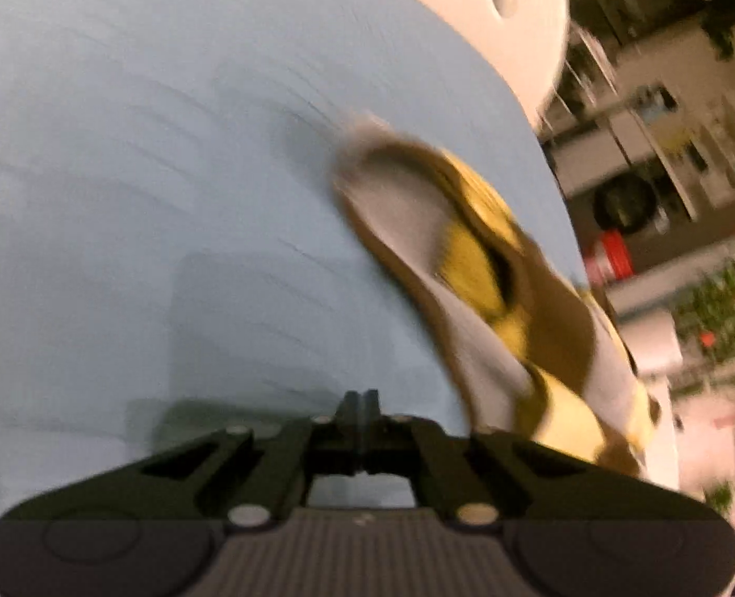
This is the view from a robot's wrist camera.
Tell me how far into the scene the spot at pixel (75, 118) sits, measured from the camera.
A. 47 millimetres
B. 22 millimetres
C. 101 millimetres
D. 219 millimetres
C
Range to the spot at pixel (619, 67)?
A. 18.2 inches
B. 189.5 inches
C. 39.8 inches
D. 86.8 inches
D
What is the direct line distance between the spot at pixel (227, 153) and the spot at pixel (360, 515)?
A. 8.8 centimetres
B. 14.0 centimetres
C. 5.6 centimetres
B
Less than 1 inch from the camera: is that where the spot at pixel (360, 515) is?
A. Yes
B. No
B
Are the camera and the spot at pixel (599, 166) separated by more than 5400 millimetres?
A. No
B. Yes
A
